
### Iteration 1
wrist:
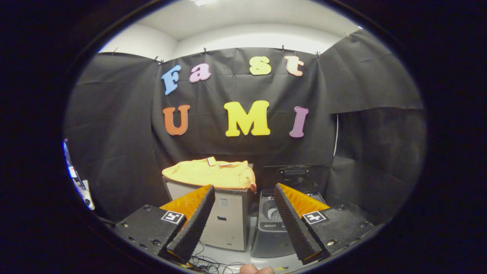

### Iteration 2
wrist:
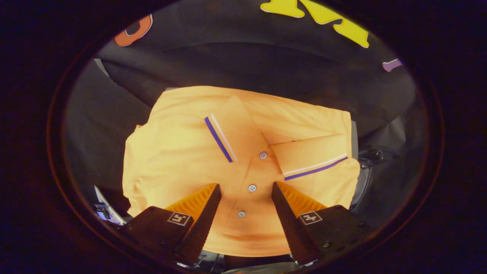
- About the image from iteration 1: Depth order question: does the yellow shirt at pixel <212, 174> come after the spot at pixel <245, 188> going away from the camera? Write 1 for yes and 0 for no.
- 1
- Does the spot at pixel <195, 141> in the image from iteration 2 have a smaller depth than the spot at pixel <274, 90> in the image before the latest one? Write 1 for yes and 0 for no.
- 1
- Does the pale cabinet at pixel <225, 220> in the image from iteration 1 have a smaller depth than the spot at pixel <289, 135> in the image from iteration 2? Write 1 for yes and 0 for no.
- 0
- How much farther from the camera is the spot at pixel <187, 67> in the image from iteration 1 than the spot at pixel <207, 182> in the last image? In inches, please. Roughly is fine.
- 32 inches
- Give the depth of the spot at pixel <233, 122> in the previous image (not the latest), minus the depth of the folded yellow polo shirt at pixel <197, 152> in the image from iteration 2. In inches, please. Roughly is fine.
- 32 inches
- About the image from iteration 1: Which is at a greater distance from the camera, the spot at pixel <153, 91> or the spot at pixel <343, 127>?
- the spot at pixel <153, 91>
